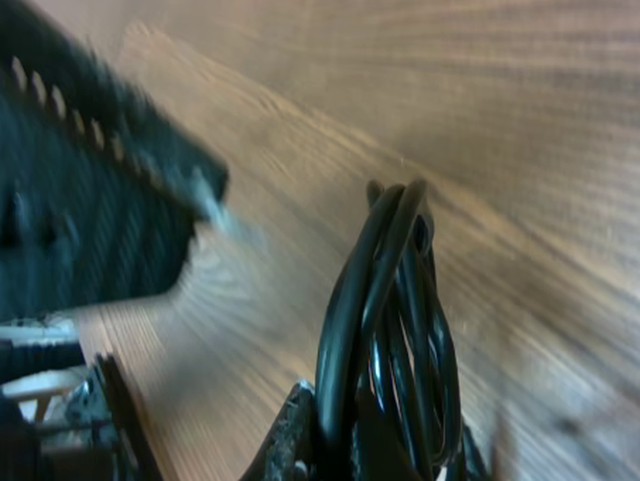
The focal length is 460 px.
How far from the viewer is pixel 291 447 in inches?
2.65

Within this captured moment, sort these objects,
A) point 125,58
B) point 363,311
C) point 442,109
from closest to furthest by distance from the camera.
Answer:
1. point 363,311
2. point 442,109
3. point 125,58

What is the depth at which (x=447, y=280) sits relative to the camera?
265 millimetres

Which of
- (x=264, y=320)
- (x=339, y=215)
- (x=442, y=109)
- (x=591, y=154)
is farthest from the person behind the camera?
(x=264, y=320)

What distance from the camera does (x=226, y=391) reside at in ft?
1.298

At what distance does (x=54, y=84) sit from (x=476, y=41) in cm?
25.5

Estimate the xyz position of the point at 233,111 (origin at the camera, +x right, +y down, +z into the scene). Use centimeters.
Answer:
(-8.7, -13.2, 47.3)

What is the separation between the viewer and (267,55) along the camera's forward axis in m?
0.449

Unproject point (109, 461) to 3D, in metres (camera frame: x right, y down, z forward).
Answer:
(-0.194, 0.205, 0.433)

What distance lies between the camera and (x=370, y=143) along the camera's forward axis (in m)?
0.330

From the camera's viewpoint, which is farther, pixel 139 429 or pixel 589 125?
pixel 139 429

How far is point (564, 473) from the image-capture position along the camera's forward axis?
0.204 meters

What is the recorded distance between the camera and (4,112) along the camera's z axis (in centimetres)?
5.6

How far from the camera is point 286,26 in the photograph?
43.5cm

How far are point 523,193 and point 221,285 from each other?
11.18 inches

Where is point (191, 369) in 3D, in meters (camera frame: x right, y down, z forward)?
(-0.121, 0.122, 0.440)

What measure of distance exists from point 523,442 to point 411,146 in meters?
0.186

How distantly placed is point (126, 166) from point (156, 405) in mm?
469

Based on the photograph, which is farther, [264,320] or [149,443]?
[149,443]

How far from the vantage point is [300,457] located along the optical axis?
0.213ft

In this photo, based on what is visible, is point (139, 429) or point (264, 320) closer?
point (264, 320)

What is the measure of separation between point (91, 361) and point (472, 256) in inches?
21.19

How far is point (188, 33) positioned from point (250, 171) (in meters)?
0.273
